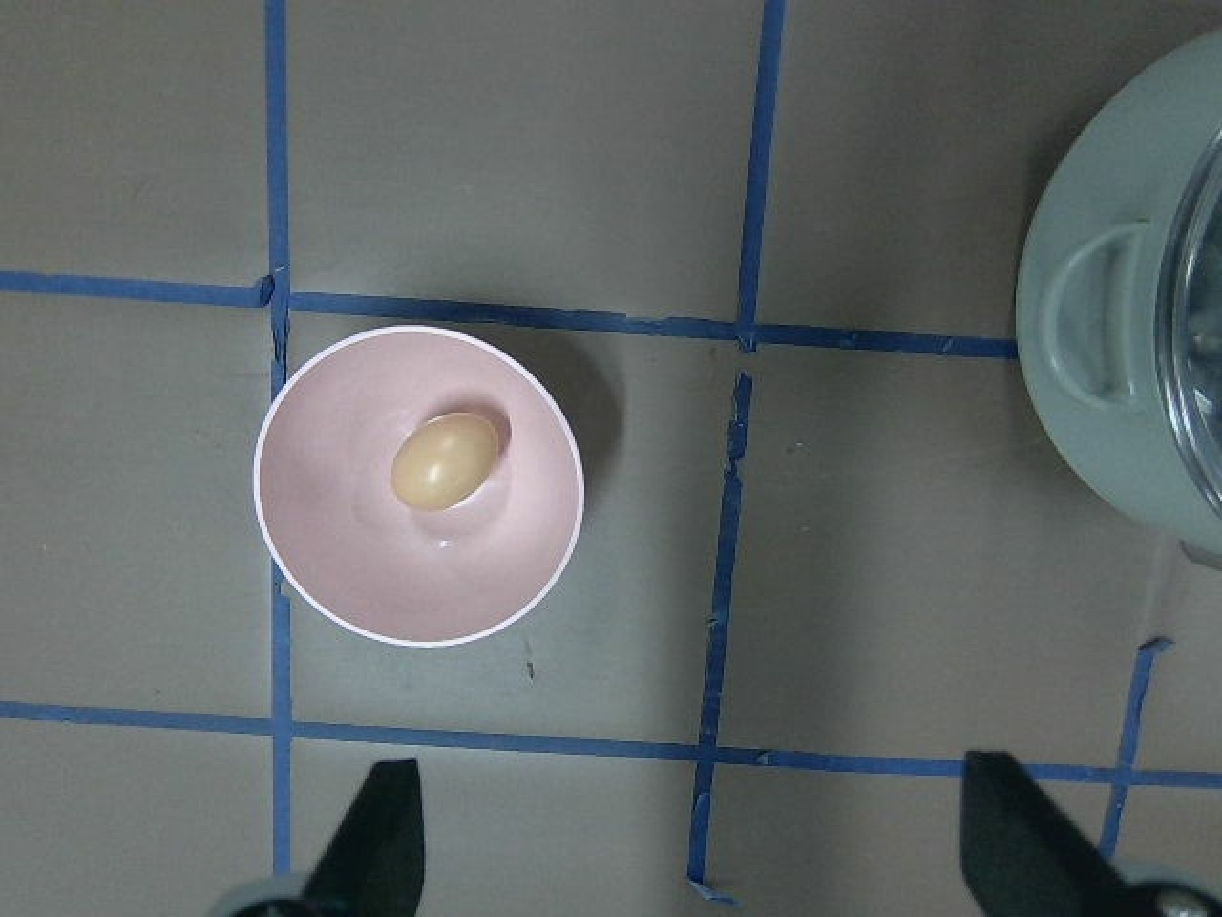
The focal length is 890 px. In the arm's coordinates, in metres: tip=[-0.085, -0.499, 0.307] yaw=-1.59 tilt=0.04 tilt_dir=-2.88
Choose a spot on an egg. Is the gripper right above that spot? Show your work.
Egg: at (443, 463)
Going straight down, the gripper lands at: (636, 479)
Gap right in the image ~ -0.093 m
Gap up in the image ~ 0.018 m
Image right, in the arm's axes = (cos(yaw), sin(yaw)) = (cos(-1.59), sin(-1.59)) = (-0.019, -1.000)
Image up, in the arm's axes = (-sin(yaw), cos(yaw)) = (1.000, -0.019)
Move = gap right * image right + gap up * image up = -0.093 * (-0.019, -1.000) + 0.018 * (1.000, -0.019) = (0.020, 0.093) m
New position = tip + move = (-0.085, -0.499) + (0.020, 0.093) = (-0.065, -0.406) m
Distance to move = sqrt(0.020**2 + 0.093**2) = 0.095 m
Lined up (within 0.02 m)? 0.095 >= 0.02, so no
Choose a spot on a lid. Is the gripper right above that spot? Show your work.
Lid: at (1190, 304)
Going straight down, the gripper lands at: (636, 479)
Gap right in the image ~ 0.203 m
Gap up in the image ~ 0.084 m
Image right, in the arm's axes = (cos(yaw), sin(yaw)) = (cos(-1.59), sin(-1.59)) = (-0.019, -1.000)
Image up, in the arm's axes = (-sin(yaw), cos(yaw)) = (1.000, -0.019)
Move = gap right * image right + gap up * image up = 0.203 * (-0.019, -1.000) + 0.084 * (1.000, -0.019) = (0.080, -0.205) m
New position = tip + move = (-0.085, -0.499) + (0.080, -0.205) = (-0.005, -0.704) m
Distance to move = sqrt(0.080**2 + (-0.205)**2) = 0.220 m
Lined up (within 0.02 m)? 0.220 >= 0.02, so no
